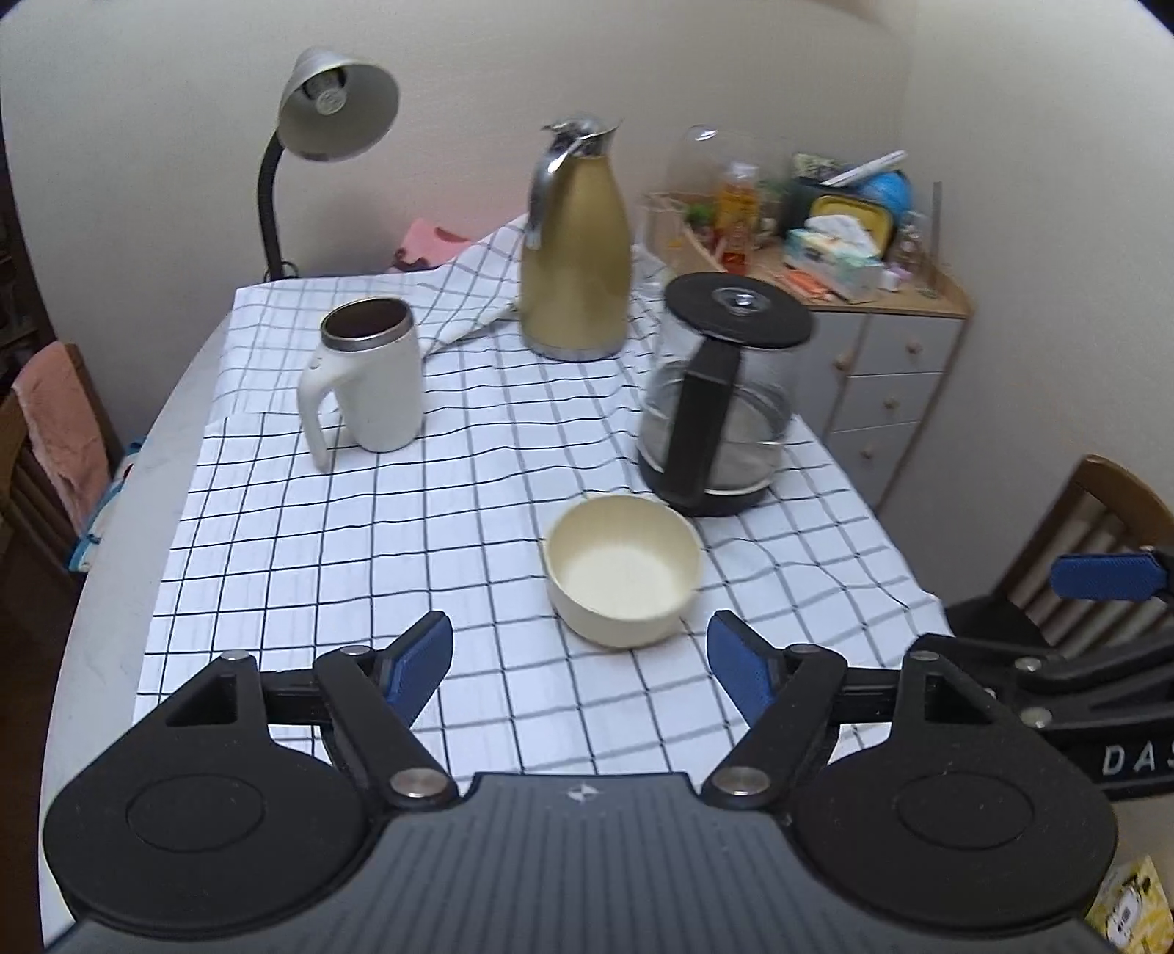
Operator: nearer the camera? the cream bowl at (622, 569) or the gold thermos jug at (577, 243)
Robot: the cream bowl
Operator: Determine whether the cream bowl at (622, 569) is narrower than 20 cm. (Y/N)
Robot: Y
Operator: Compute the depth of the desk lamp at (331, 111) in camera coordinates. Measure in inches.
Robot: 18.3 in
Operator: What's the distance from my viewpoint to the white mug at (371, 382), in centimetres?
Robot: 45.9 cm
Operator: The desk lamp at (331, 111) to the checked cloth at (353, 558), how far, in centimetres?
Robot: 49.5 cm
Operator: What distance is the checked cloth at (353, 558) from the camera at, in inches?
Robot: 16.9 in
